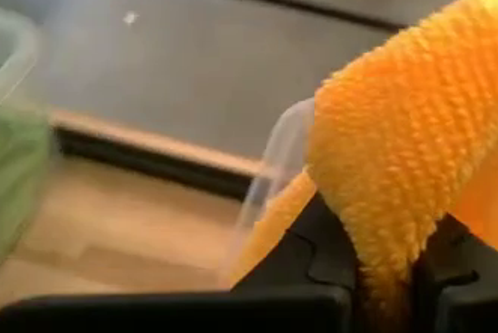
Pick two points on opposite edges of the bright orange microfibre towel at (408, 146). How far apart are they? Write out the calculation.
True size ≈ 5.0 cm
Edge pixels: (370, 310), (441, 11)
Apparent size = √((441 - 370)² + (310 - 11)²) = 307 px
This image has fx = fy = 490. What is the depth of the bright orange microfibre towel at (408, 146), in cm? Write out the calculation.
Distance = focal length × true size / apparent size = 490 × 5.0 / 307 = 8.0 cm
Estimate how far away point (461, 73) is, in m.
0.079
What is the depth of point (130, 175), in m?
0.440
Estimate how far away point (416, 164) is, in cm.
7.6
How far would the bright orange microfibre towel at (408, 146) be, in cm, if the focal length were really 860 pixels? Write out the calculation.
Distance = focal length × true size / apparent size = 860 × 5.0 / 307 = 14.0 cm
